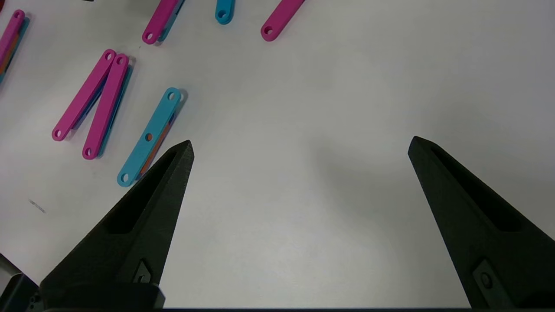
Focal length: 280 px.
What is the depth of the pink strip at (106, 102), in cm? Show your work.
Actual size: about 12.8 cm
Edges: (88, 159), (123, 54)
Size in pixels = sqrt((123 - 88)^2 + (159 - 54)^2) = 111 px
Depth = focal length * actual size / size in pixels = 280 * 12.8 / 111 = 32.3 cm
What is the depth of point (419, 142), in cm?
11.2
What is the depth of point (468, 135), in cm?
22.9
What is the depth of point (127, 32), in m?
0.35
